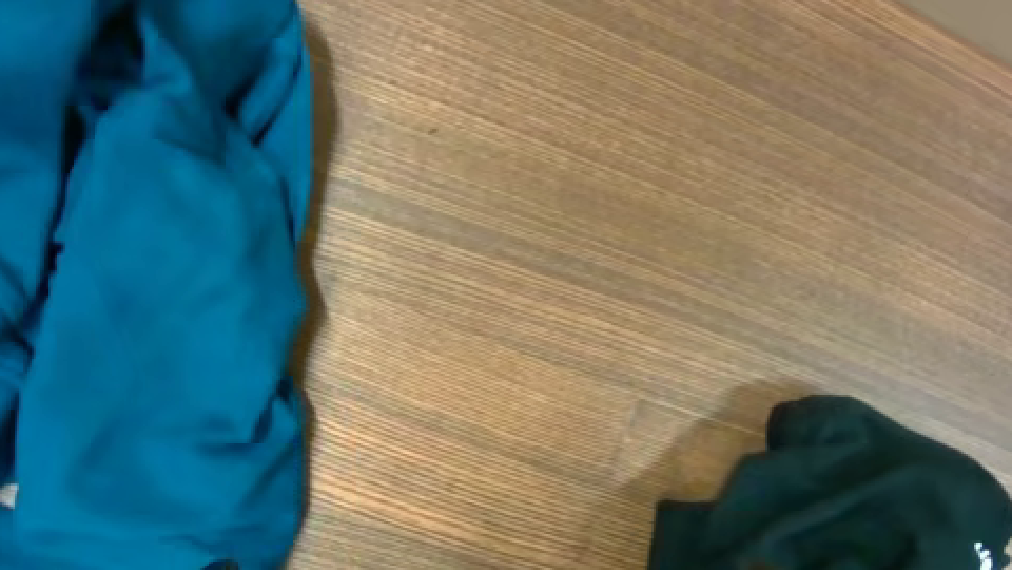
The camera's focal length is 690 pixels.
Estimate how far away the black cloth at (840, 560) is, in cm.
34.3
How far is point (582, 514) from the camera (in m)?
0.345
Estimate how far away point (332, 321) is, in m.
0.324
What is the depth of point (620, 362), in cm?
35.5
